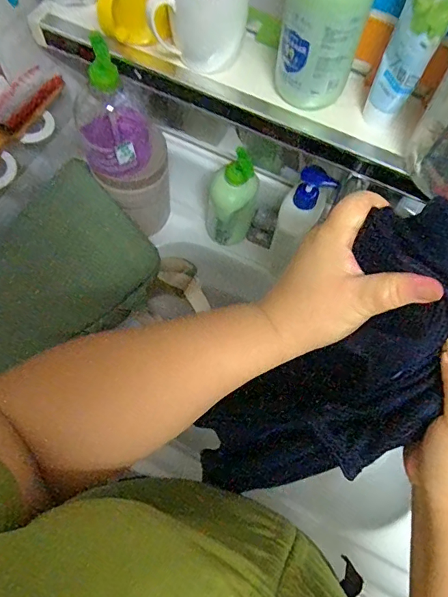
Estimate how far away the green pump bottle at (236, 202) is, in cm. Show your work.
Opposite edges: (238, 147), (226, 246)
Actual size ≈ 14.3 cm
Size in the image = √((238 − 226)² + (246 − 147)²) = 100 px
Focal length ≈ 430 px
Distance = focal length × actual size / size in the image = 430 × 14.3 / 100 = 61.5 cm
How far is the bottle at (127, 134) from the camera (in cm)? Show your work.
Opposite edges: (94, 31), (151, 236)
Actual size ≈ 27.3 cm
Size in the image = √((151 − 94)² + (236 − 31)²) = 213 px
Distance = focal length × actual size / size in the image = 430 × 27.3 / 213 = 55.1 cm
